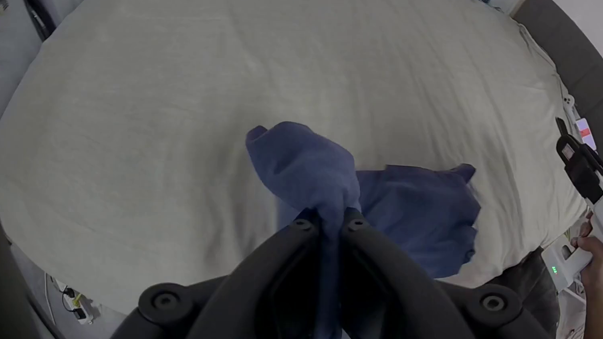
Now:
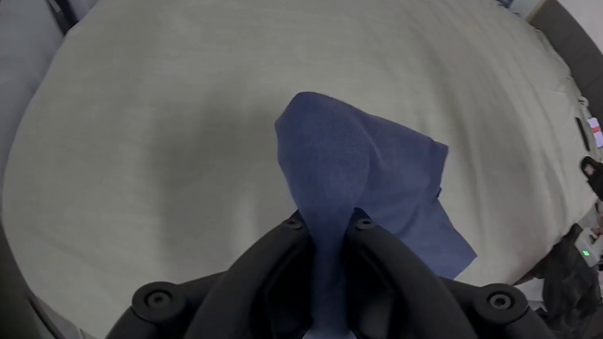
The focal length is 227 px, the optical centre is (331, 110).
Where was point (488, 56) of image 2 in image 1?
[416, 44]
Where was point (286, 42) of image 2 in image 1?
[161, 42]
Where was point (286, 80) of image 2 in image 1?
[146, 72]
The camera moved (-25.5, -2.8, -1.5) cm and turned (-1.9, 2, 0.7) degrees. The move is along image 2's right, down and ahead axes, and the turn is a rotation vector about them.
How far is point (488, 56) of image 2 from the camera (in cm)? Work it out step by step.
Match in image 1: (416, 44)
Lens distortion: too large to triangulate
Depth by eye ≈ 53.3 cm
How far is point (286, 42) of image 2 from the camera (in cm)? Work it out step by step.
Match in image 1: (161, 42)
Lens distortion: too large to triangulate
Depth by eye ≈ 32.9 cm
